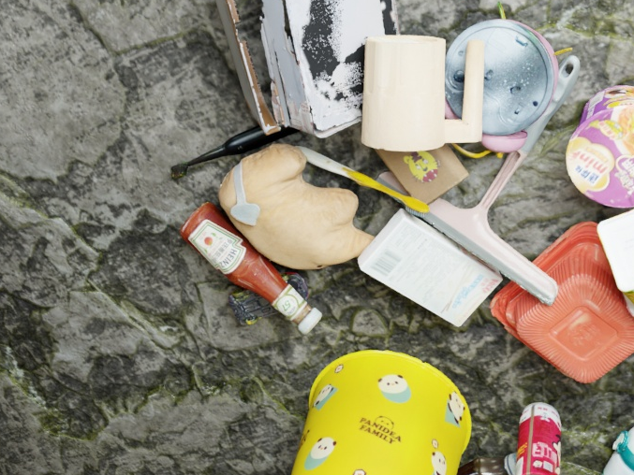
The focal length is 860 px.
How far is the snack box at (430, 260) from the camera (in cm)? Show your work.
Opposite edges: (376, 235), (482, 302)
Real size ≈ 14.9 cm
Apparent size = √((482 - 376)² + (302 - 235)²) = 125 px
Depth = focal length · real size / apparent size = 860 · 14.9 / 125 = 102.5 cm
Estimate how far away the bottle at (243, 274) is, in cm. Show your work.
Opposite edges: (191, 214), (309, 332)
Real size ≈ 20.9 cm
Apparent size = √((309 - 191)² + (332 - 214)²) = 167 px
Depth = focal length · real size / apparent size = 860 · 20.9 / 167 = 107.6 cm
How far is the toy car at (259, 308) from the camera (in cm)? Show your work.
Opposite edges: (232, 311), (305, 279)
Real size ≈ 10.5 cm
Apparent size = √((305 - 232)² + (311 - 279)²) = 80 px
Depth = focal length · real size / apparent size = 860 · 10.5 / 80 = 112.9 cm
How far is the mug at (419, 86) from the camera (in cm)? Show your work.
Opposite edges: (363, 91), (483, 91)
Real size ≈ 11.9 cm
Apparent size = 483 - 363 = 120 px
Depth = focal length · real size / apparent size = 860 · 11.9 / 120 = 85.3 cm
